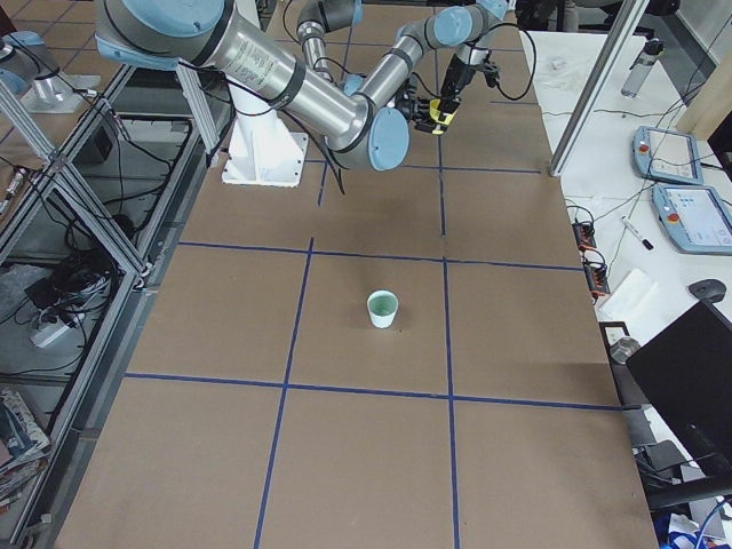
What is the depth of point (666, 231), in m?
1.416
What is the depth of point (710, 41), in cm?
321.3
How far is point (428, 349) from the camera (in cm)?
107.5
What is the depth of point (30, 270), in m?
2.033
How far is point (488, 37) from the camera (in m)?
1.043
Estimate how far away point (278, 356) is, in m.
1.065
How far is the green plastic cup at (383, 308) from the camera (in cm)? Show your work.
Edges: (383, 289), (383, 328)
Real size: about 10.2 cm
Size in pixels = 328 - 289 = 39 px
Focal length: about 420 px
Distance from the camera = focal length * real size / size in pixels = 420 * 10.2 / 39 = 109.8 cm
